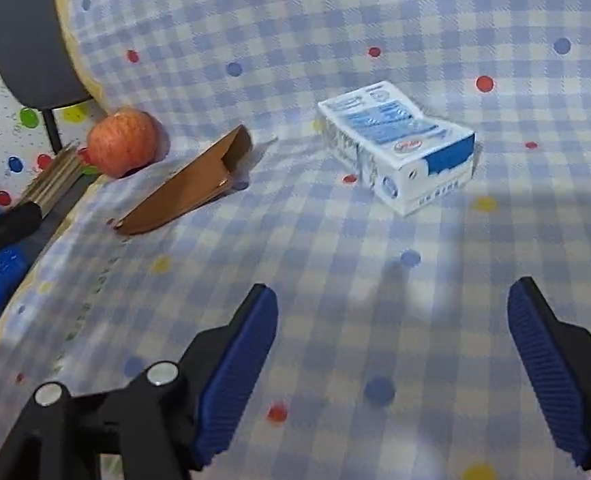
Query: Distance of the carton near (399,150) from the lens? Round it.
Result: 24 cm
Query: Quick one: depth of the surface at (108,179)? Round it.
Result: 44 cm
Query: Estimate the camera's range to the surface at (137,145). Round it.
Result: 41 cm
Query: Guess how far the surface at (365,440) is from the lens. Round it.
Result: 17 cm
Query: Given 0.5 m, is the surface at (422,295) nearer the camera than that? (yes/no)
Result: yes
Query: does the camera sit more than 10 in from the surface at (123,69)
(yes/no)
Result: yes
